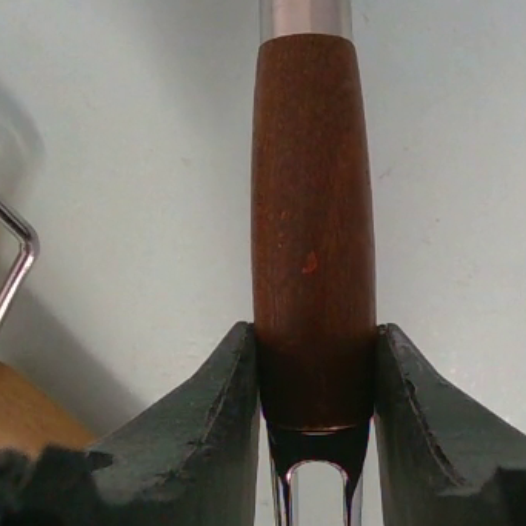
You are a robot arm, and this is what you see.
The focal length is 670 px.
I'm wondering whether the brown wooden handle near (312,220) is less wide than 1.2 centimeters. Format: JSON
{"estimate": false}
Need the brown wooden handle near (312,220)'s length. Use centimetres. Format: JSON
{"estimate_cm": 7.7}
How far away from the viewer does the brown wooden handle near (312,220) sit, in centimetres? Format: JSON
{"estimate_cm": 12.7}
